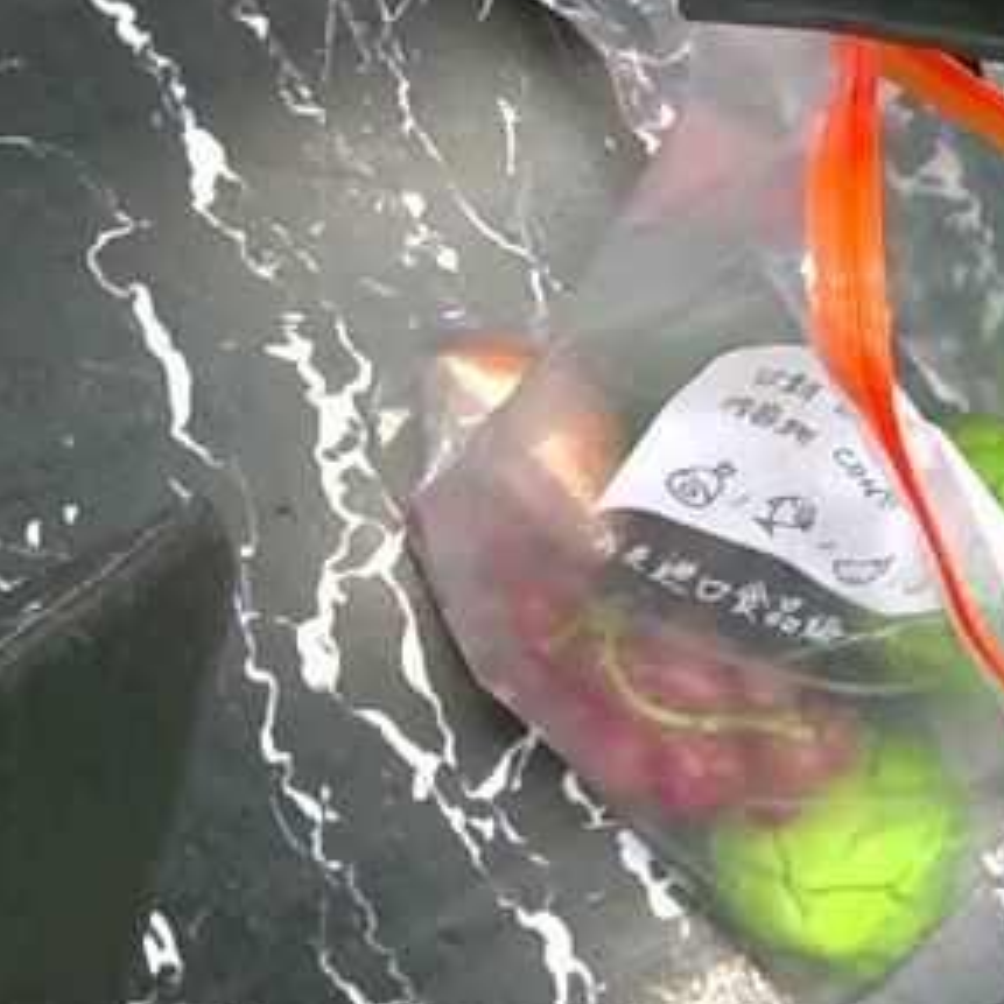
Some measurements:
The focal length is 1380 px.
Input: Is the width of the bumpy green fruit at (844,883) above 30 mm? Return a boolean.
Output: True
Input: camera to the bumpy green fruit at (844,883) distance pls
(in millimeters)
Output: 344 mm
